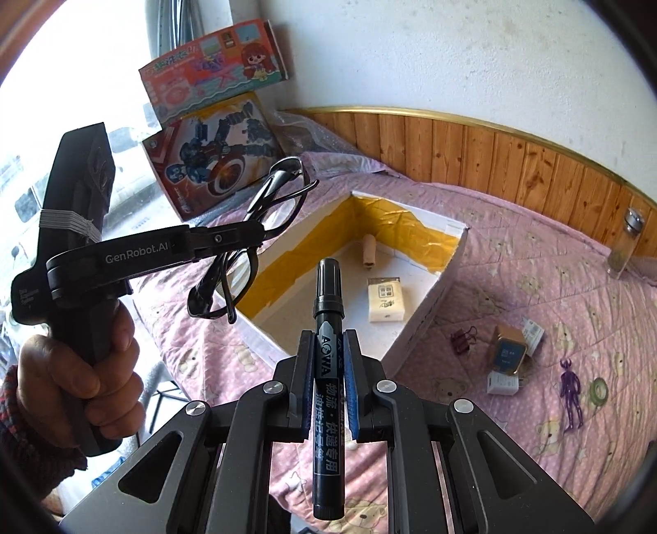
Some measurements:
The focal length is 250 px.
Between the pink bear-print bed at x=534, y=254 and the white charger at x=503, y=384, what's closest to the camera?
the white charger

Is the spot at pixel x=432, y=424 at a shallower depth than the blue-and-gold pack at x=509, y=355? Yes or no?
yes

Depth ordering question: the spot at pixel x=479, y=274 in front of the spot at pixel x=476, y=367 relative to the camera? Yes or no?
no

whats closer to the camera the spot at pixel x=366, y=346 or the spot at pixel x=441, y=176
the spot at pixel x=366, y=346

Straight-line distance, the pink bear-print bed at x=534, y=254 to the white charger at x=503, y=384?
35.4 centimeters

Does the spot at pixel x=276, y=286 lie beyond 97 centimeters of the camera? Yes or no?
no

